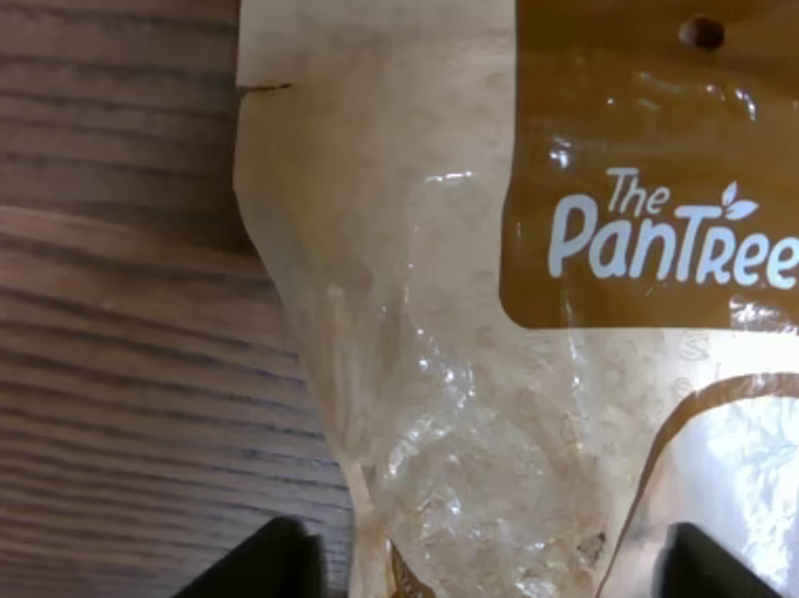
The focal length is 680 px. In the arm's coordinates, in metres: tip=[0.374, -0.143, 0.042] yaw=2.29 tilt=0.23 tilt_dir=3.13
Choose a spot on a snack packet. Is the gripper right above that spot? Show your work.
Snack packet: at (636, 210)
Spot straight below the gripper: (451, 477)
Error right in the image ≈ 0.031 m
Error up in the image ≈ 0.045 m
Image right, in the arm's axes = (cos(yaw), sin(yaw)) = (cos(2.29), sin(2.29)) = (-0.659, 0.752)
Image up, in the arm's axes = (-sin(yaw), cos(yaw)) = (-0.752, -0.659)
Move = error right · image right + error up · image up = 0.031 · (-0.659, 0.752) + 0.045 · (-0.752, -0.659) = (-0.054, -0.006) m
Goal = tip + move = (0.374, -0.143) + (-0.054, -0.006) = (0.320, -0.149) m
Length of the move = √((-0.054)² + (-0.006)²) = 0.054 m
Lined up (within 0.02 m)? 0.054 ≥ 0.02, so no
